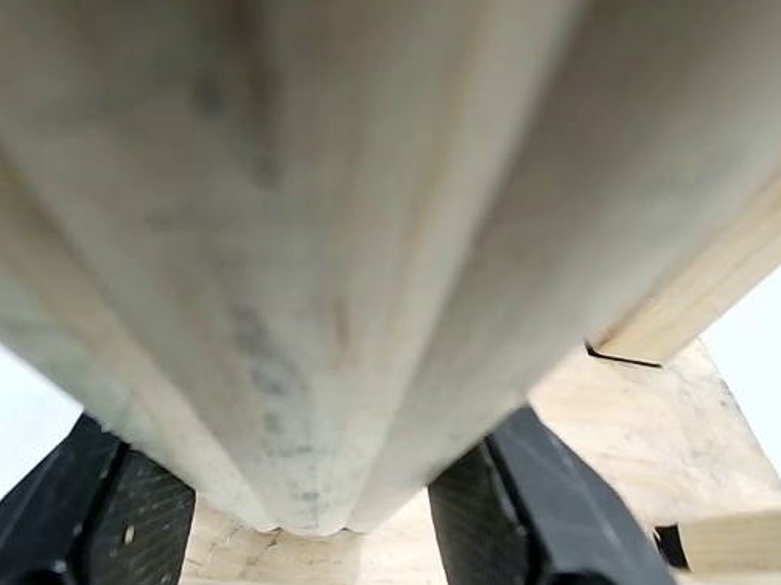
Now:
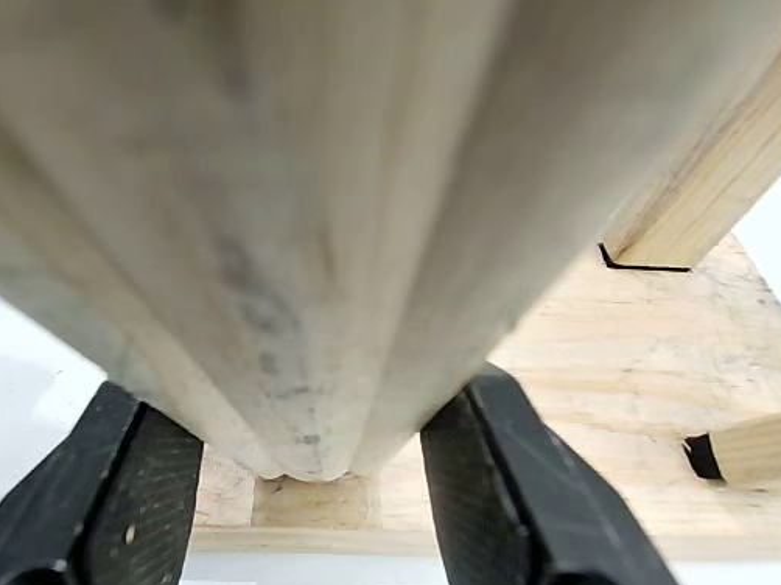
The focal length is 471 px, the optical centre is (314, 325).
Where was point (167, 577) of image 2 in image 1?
on the gripper
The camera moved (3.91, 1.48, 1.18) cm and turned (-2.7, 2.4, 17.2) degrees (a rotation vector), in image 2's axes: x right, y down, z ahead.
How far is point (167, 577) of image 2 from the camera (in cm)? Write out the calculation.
Same point in image 1: it moves with the camera, so can't triangulate
Depth by eye ≈ 7.1 cm
